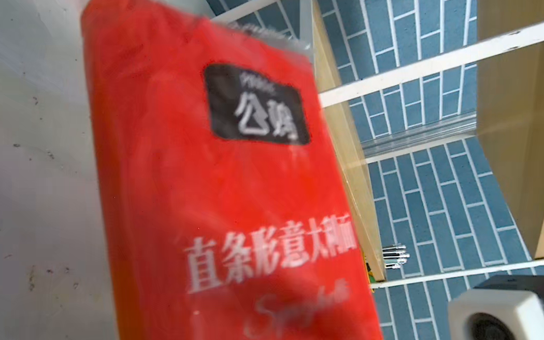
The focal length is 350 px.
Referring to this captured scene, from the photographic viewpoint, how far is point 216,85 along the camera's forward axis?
96 millimetres

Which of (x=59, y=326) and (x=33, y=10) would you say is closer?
(x=59, y=326)

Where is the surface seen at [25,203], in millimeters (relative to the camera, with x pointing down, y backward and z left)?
(19, -207, 147)

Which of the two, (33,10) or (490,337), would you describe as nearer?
(490,337)

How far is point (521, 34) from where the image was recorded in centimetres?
21.1

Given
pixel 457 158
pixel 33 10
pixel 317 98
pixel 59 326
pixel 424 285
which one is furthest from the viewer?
pixel 457 158

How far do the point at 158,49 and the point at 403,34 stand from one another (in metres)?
0.655

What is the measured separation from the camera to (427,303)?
2.459ft

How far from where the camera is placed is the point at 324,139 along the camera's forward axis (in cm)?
11.2

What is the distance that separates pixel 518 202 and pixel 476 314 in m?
0.332

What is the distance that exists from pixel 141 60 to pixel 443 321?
817mm

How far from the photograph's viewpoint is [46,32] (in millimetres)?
251

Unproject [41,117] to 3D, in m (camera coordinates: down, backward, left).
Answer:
(-0.031, -0.231, 0.151)

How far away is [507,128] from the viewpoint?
0.388 meters

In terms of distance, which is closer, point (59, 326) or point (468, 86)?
point (59, 326)

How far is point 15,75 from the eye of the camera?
0.726 feet

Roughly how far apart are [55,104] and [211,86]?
20.0 cm

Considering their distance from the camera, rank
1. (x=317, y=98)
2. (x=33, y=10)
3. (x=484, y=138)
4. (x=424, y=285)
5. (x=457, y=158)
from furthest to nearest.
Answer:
1. (x=457, y=158)
2. (x=424, y=285)
3. (x=484, y=138)
4. (x=33, y=10)
5. (x=317, y=98)

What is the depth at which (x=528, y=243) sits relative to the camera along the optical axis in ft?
1.292

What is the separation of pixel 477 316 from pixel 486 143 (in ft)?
1.390

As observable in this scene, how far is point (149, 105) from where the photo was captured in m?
0.084

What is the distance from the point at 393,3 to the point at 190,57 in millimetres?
594

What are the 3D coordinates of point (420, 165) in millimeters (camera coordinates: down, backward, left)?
(-7, -884, -375)
